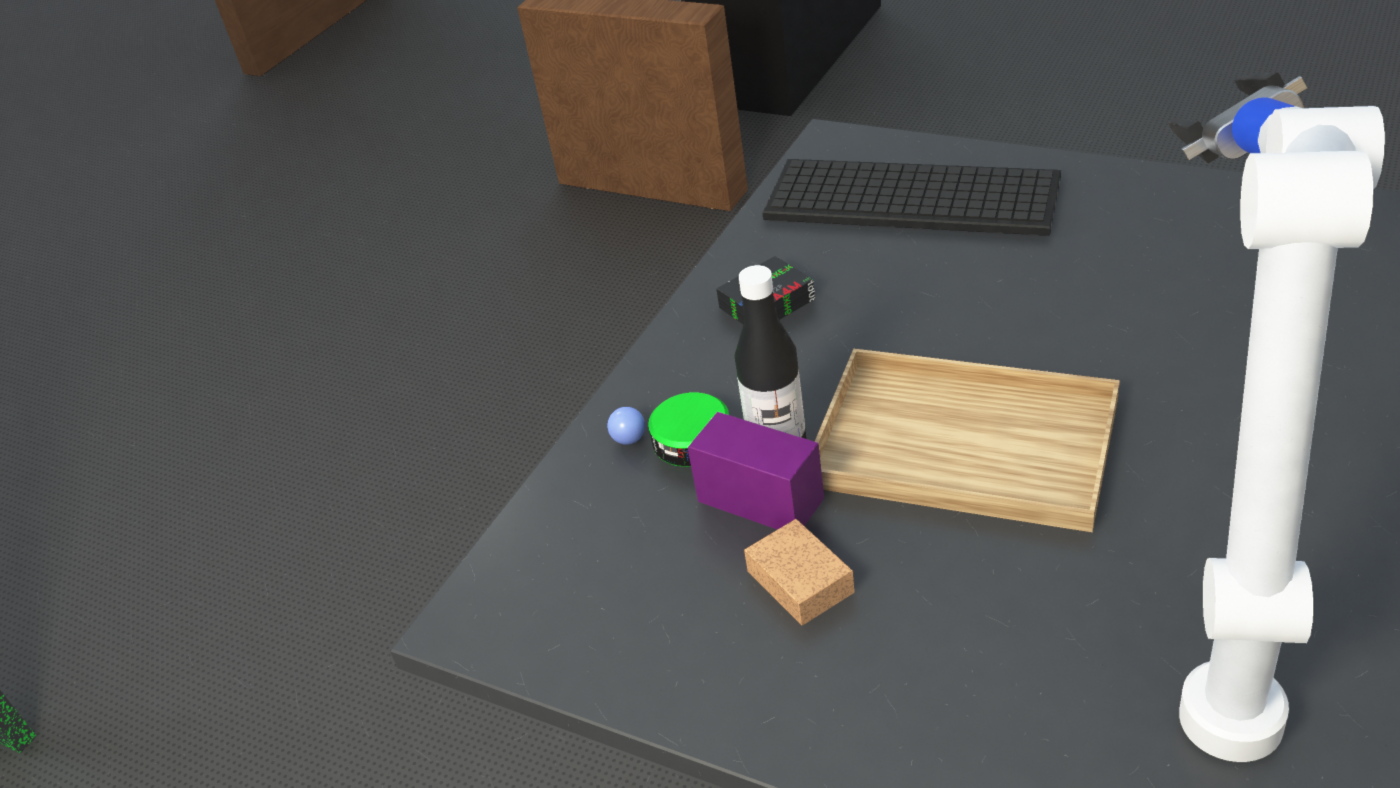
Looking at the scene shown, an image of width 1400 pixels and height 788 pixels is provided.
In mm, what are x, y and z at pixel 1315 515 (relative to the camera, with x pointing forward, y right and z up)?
(1207, 562, -111)

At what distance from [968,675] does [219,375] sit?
7.375 ft

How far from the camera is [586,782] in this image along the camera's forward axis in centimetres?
201.4

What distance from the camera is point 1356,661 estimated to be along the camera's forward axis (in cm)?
108.5

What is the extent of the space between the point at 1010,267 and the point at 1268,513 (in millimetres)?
688

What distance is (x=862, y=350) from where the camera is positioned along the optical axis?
4.702ft

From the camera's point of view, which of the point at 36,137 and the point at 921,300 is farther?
the point at 36,137

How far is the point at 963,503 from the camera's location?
1.261 m

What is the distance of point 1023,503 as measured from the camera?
1.234 m

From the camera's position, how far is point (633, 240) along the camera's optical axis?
3.125m

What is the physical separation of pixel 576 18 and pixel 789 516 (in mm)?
2023

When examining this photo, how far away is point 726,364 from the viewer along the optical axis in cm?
148.6

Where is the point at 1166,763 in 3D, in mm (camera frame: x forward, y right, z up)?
(1038, 367, -290)

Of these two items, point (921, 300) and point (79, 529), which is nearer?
point (921, 300)

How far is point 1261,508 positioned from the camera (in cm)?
90.4

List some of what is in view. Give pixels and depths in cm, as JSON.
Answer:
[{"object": "bottle", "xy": [767, 359], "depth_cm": 124.5}, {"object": "block", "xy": [756, 471], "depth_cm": 124.3}]

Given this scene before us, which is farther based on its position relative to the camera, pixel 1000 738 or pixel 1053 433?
pixel 1053 433

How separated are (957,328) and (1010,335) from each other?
5.9 centimetres
